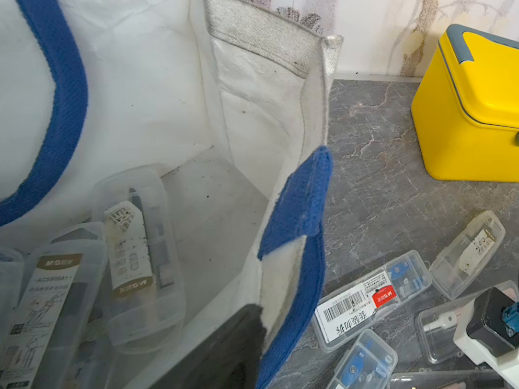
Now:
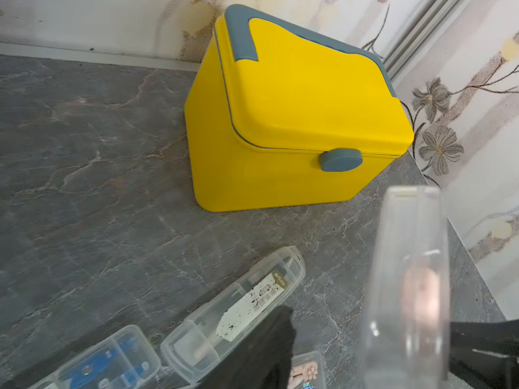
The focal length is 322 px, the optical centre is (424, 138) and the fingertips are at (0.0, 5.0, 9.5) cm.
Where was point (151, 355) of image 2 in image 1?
[426, 273]
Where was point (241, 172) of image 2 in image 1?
[462, 146]
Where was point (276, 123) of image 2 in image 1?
[492, 104]
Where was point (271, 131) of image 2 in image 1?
[489, 110]
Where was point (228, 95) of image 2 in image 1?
[456, 87]
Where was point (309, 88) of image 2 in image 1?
[509, 78]
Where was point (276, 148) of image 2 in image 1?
[491, 124]
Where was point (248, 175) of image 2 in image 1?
[466, 148]
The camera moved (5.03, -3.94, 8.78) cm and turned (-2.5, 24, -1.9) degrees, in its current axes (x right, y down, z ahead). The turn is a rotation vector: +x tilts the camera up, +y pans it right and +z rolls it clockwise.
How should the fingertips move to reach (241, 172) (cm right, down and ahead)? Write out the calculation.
Match in image 1: (462, 146)
Lens distortion: small
Without the rotation = (462, 146) rotated by (2.5, -24, 1.9) degrees = (324, 131)
Shift in x = 324 - 241 = 83 px
Pixels from centre = 324 - 424 = -100 px
Depth = (focal length * move right - pixels from centre * move ahead) / shift = (322 * 5.03 - (-100) * 8.78) / 83 = (1619.66 - (-878)) / 83 = 2497.66 / 83 = 30.1 cm
Right of the camera ≈ -17.1 cm
Down from the camera ≈ 3.0 cm
Offset = (right, down, depth) - fingertips = (-17.1, 3.0, 30.1) - (0.0, 5.0, 9.5) = (-17.1, -2.0, 20.6) cm
Between the fingers? no
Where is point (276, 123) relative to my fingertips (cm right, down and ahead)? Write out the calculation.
Match in image 1: (492, 104)
Lens distortion: small
Without the rotation = (492, 104) rotated by (2.5, -24, 1.9) degrees = (356, 90)
Shift in x = 356 - 276 = 80 px
Pixels from centre = 356 - 424 = -68 px
Depth = (focal length * move right - pixels from centre * move ahead) / shift = (322 * 5.03 - (-68) * 8.78) / 80 = (1619.66 - (-597.04)) / 80 = 2216.7 / 80 = 27.7 cm
Right of the camera = (x - centre x) * depth / focal length = (276 - 424) * 27.7 / 322 = -12.7 cm
Down from the camera = (y - centre y) * depth / focal length = (123 - 138) * 27.7 / 322 = -1.3 cm
Offset = (right, down, depth) - fingertips = (-12.7, -1.3, 27.7) - (0.0, 5.0, 9.5) = (-12.7, -6.3, 18.2) cm
Between the fingers? no
